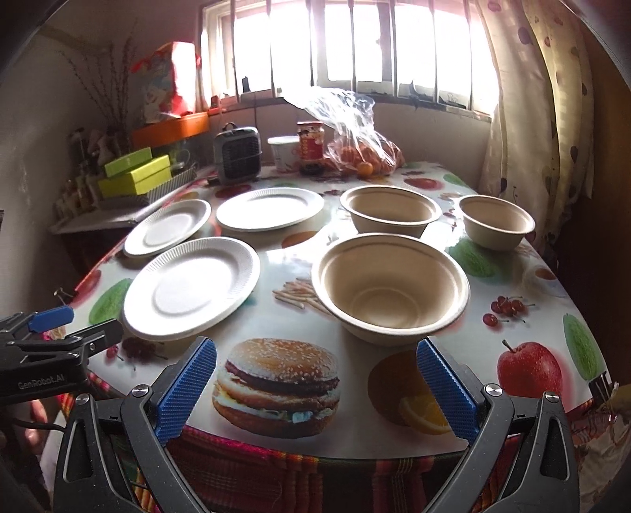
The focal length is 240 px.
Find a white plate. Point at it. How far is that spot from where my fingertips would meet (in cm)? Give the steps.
Where the fingertips would meet: at (317, 335), depth ≈ 12.9 cm
White plate: at (277, 207), depth ≈ 40.6 cm
Ahead = object depth - fingertip depth = 40.6 - 12.9 = 27.7 cm
Right of the fingertips ≈ -6.6 cm
Down from the fingertips ≈ -14.1 cm
Straight-line distance = √(ahead² + right² + down²) = √(27.7² + (-6.6)² + (-14.1)²) = 31.8 cm
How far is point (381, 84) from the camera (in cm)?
64.0
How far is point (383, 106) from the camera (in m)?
0.641
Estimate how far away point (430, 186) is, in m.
0.501
